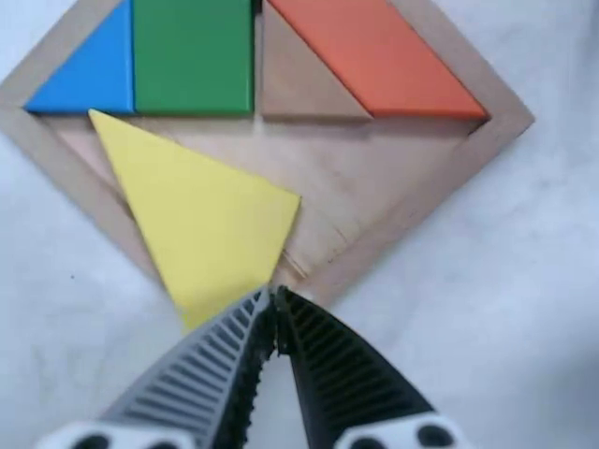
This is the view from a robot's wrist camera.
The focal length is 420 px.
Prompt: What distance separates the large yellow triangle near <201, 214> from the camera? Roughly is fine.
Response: 133 millimeters

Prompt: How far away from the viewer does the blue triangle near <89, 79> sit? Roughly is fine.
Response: 129 millimeters

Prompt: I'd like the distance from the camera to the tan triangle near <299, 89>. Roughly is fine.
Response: 127 millimeters

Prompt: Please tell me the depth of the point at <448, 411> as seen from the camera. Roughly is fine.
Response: 149 millimeters

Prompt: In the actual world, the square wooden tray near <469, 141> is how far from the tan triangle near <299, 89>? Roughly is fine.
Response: 55 millimeters

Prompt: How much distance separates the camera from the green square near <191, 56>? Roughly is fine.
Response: 127 millimeters

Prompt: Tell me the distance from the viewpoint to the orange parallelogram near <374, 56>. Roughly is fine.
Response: 126 millimeters

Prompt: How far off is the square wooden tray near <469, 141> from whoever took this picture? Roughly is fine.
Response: 131 millimeters

